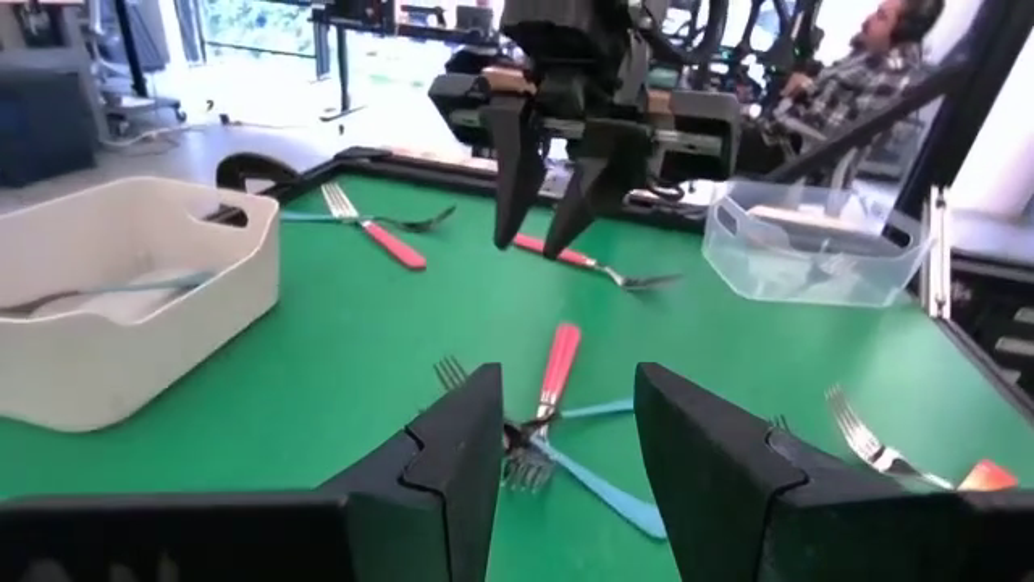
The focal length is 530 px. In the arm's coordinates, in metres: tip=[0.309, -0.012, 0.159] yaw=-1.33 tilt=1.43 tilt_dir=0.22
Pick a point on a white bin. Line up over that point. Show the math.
White bin: pixel (91, 362)
Where the gripper would land: below the picture
Gap right in the picture ≈ -0.226 m
Gap up in the picture ≈ 0.138 m
Picture right, in the arm's axes = (cos(yaw), sin(yaw)) = (cos(-1.33), sin(-1.33)) = (0.238, -0.971)
Picture up, in the arm's axes = (-sin(yaw), cos(yaw)) = (0.971, 0.238)
Move = gap right × picture right + gap up × picture up = -0.226 × (0.238, -0.971) + 0.138 × (0.971, 0.238) = (0.080, 0.252) m
Target = tip + move = (0.309, -0.012) + (0.080, 0.252) = (0.389, 0.240) m
Distance to move = √(0.080² + 0.252²) = 0.264 m
Lined up before moving (within 0.02 m)? 0.264 ≥ 0.02, so no
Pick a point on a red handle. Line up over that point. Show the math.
Red handle: pixel (569, 333)
Where the gripper would land: below the picture
Gap right in the picture ≈ 0.046 m
Gap up in the picture ≈ 0.270 m
Picture right, in the arm's axes = (cos(yaw), sin(yaw)) = (cos(-1.33), sin(-1.33)) = (0.238, -0.971)
Picture up, in the arm's axes = (-sin(yaw), cos(yaw)) = (0.971, 0.238)
Move = gap right × picture right + gap up × picture up = 0.046 × (0.238, -0.971) + 0.270 × (0.971, 0.238) = (0.273, 0.020) m
Target = tip + move = (0.309, -0.012) + (0.273, 0.020) = (0.582, 0.008) m
Distance to move = √(0.273² + 0.020²) = 0.274 m
Lined up before moving (within 0.02 m)? 0.274 ≥ 0.02, so no
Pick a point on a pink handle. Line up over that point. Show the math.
Pink handle: pixel (399, 249)
Where the gripper would land: below the picture
Gap right in the picture ≈ -0.116 m
Gap up in the picture ≈ 0.396 m
Picture right, in the arm's axes = (cos(yaw), sin(yaw)) = (cos(-1.33), sin(-1.33)) = (0.238, -0.971)
Picture up, in the arm's axes = (-sin(yaw), cos(yaw)) = (0.971, 0.238)
Move = gap right × picture right + gap up × picture up = -0.116 × (0.238, -0.971) + 0.396 × (0.971, 0.238) = (0.357, 0.207) m
Target = tip + move = (0.309, -0.012) + (0.357, 0.207) = (0.666, 0.195) m
Distance to move = √(0.357² + 0.207²) = 0.413 m
Lined up before moving (within 0.02 m)? 0.413 ≥ 0.02, so no
